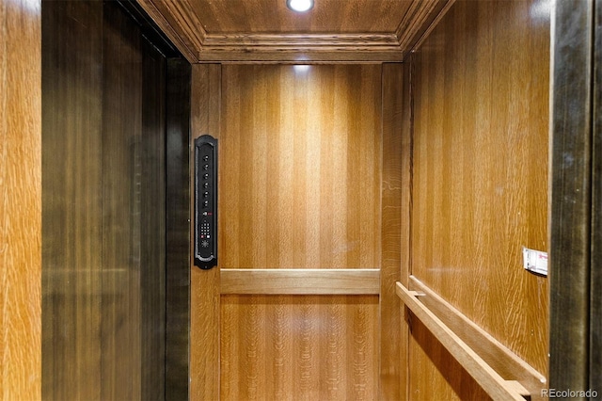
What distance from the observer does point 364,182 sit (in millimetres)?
1965

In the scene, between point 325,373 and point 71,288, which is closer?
point 71,288

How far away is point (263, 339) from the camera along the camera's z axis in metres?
1.97

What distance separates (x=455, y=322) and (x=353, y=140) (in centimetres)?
106

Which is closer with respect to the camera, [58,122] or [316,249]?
[58,122]

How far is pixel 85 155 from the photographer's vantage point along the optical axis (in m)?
1.13

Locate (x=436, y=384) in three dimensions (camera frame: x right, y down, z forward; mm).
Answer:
(568, 768, 1483)

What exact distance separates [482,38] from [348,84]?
2.93ft

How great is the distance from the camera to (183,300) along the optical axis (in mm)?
1923

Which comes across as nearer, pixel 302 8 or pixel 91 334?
pixel 91 334

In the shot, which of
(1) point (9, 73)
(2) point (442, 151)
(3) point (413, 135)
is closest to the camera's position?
(1) point (9, 73)

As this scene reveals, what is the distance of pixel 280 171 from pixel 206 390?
4.16ft

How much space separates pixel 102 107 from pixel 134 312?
84 cm

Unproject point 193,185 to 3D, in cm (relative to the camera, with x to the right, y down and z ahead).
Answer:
(-59, -8, 194)

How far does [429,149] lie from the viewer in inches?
61.7

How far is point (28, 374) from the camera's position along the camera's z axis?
2.60 ft

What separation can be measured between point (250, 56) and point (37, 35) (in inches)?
48.1

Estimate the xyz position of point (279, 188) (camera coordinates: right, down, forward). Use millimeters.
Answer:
(-116, -65, 1951)

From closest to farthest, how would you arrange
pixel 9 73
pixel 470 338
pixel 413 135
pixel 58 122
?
pixel 9 73, pixel 58 122, pixel 470 338, pixel 413 135

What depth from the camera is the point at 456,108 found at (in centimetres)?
129

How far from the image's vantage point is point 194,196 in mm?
1938

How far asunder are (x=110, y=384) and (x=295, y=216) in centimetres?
110

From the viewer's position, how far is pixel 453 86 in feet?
4.31
